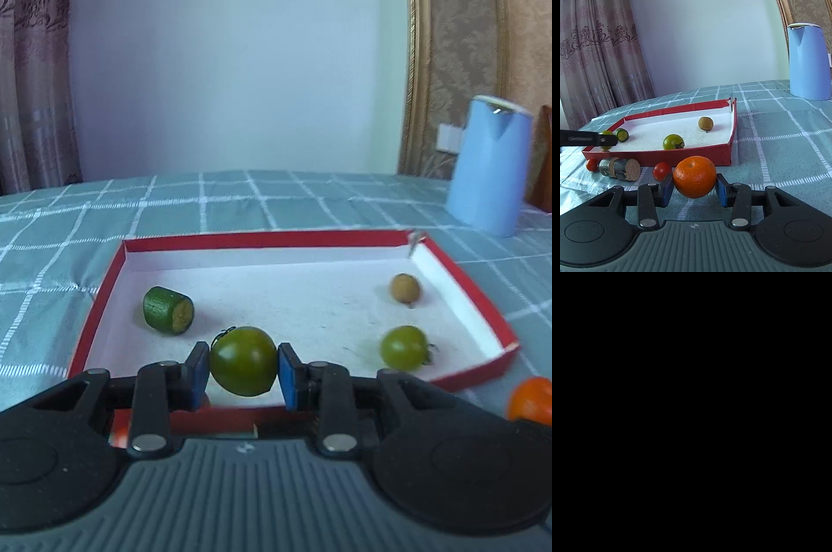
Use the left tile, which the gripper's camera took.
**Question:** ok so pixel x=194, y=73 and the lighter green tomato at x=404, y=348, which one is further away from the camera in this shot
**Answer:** pixel x=194, y=73

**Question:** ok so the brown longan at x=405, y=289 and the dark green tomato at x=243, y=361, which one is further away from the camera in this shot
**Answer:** brown longan

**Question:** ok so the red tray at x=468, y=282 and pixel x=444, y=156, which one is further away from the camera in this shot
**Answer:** pixel x=444, y=156

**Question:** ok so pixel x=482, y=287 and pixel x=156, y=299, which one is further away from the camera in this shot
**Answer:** pixel x=482, y=287

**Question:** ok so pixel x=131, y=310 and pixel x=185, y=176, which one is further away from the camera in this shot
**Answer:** pixel x=185, y=176

